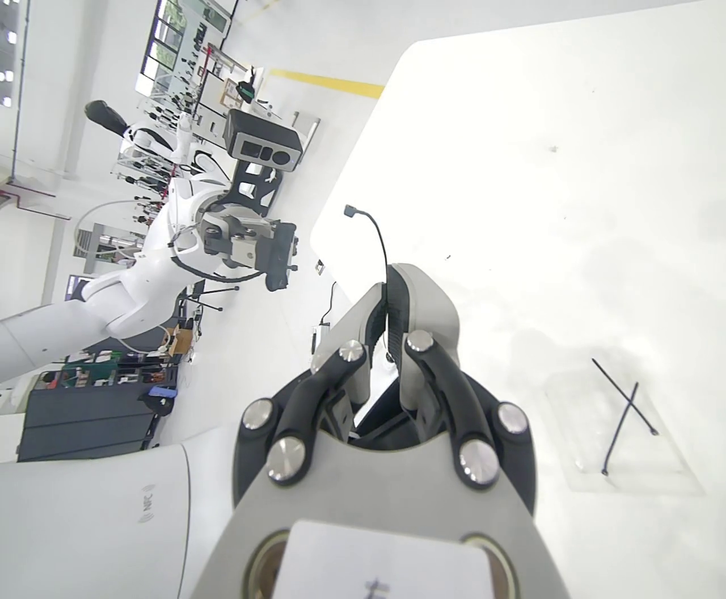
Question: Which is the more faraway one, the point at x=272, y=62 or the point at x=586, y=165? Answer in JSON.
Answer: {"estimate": "point at x=272, y=62"}

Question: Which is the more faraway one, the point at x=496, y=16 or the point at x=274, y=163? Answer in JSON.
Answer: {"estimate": "point at x=496, y=16"}

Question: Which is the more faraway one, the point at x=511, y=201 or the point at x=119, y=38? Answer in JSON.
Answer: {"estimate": "point at x=119, y=38"}

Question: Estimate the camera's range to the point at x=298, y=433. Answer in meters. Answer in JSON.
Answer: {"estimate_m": 0.062}

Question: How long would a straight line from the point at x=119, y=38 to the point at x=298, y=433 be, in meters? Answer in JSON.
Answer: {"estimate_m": 7.591}

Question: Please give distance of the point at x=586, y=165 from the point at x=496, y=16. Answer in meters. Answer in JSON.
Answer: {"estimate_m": 1.644}

